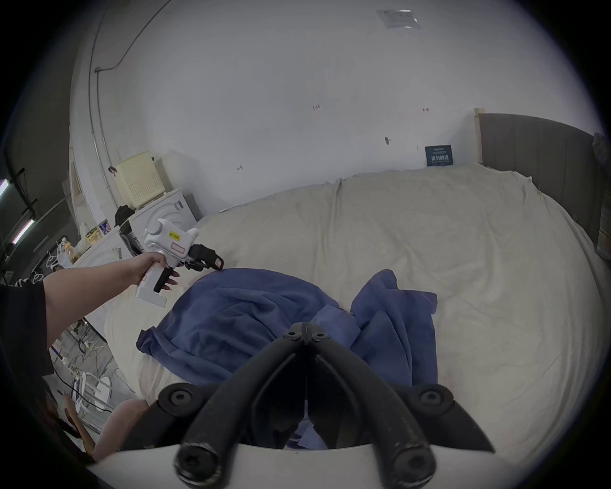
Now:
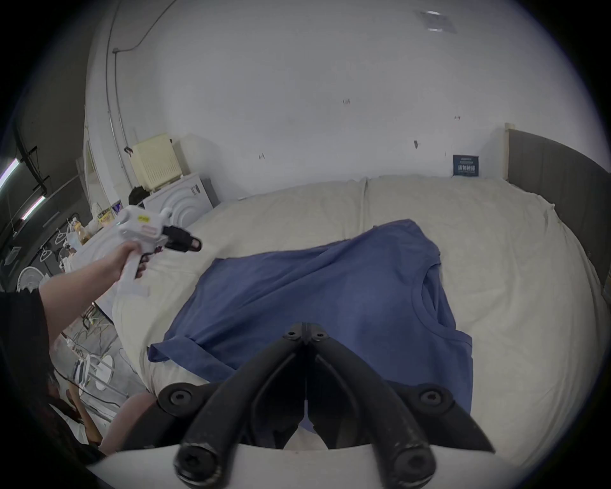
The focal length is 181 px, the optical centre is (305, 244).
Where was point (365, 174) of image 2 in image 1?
[339, 175]
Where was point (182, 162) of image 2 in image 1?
[164, 179]
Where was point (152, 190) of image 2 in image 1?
[136, 208]
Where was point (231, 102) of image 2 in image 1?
[208, 117]
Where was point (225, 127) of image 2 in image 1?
[203, 142]
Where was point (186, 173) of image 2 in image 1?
[168, 189]
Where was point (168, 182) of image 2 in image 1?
[152, 200]
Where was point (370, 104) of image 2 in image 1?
[339, 107]
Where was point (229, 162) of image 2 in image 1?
[209, 176]
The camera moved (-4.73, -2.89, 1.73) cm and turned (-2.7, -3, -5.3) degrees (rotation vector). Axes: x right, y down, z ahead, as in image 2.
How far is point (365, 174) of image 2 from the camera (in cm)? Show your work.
In image 1: (339, 175)
Lens distortion: too large to triangulate
Depth ≈ 98.3 cm
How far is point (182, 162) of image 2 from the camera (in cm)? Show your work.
In image 1: (164, 179)
Lens distortion: too large to triangulate
Depth ≈ 143.9 cm
